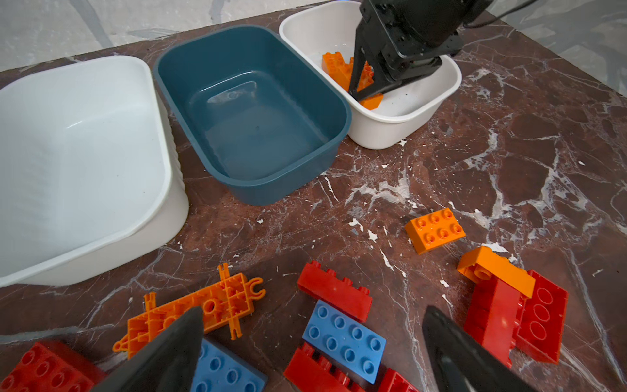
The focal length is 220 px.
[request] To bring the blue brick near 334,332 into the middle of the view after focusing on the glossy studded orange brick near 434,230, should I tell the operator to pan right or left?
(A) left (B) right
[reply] (A) left
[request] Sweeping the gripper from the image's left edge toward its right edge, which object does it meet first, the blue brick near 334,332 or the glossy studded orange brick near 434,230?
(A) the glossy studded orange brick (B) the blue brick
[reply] (B) the blue brick
